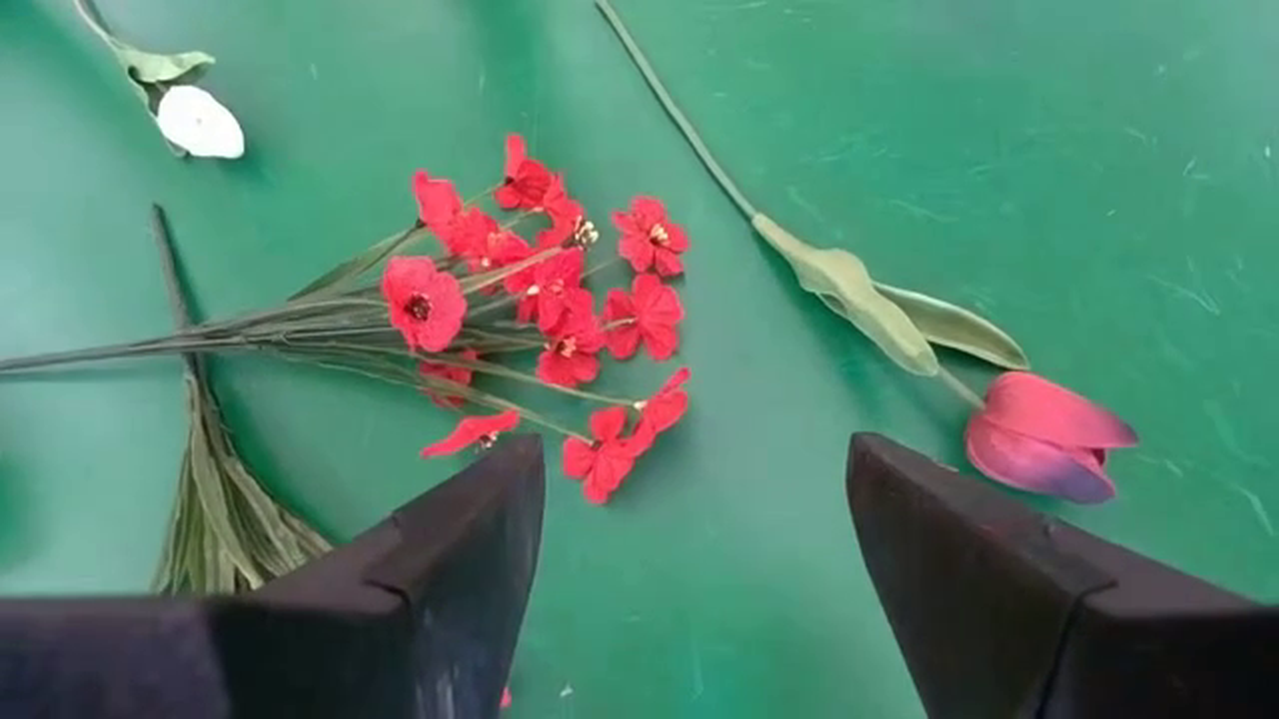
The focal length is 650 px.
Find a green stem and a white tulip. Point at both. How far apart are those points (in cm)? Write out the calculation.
Green stem: at (700, 146), depth ≈ 30.0 cm
White tulip: at (196, 122), depth ≈ 32.1 cm
Offset in the image plane ≈ 25.0 cm
Depth offset = 32.1 - 30.0 = 2.1 cm
Distance = √(offset in the image plane² + depth offset²) = √(25.0² + 2.1²) = 25.1 cm
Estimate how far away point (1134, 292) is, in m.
0.249
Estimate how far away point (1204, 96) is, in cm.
27.9
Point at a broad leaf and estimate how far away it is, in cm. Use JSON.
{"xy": [832, 272], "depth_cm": 23.7}
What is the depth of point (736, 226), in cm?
28.3
